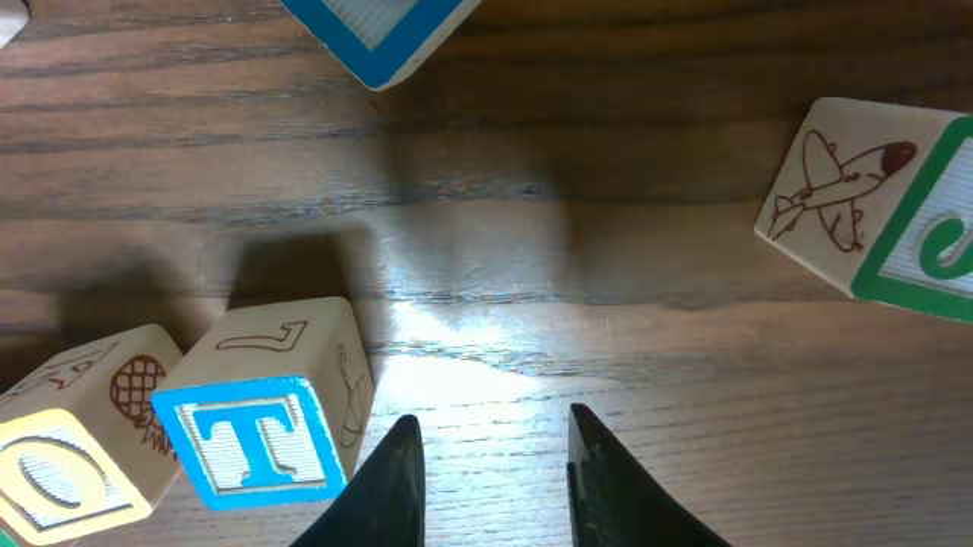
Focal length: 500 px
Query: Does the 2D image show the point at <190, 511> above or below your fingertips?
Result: Below.
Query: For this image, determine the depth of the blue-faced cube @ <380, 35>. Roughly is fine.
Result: Approximately 0.06 m.
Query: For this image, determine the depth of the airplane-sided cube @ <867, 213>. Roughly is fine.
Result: Approximately 0.08 m.
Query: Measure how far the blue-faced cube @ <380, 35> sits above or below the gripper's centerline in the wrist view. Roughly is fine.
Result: Up by 0.07 m.
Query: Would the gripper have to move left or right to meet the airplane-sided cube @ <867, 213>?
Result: Right.
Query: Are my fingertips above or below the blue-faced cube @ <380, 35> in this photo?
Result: Below.
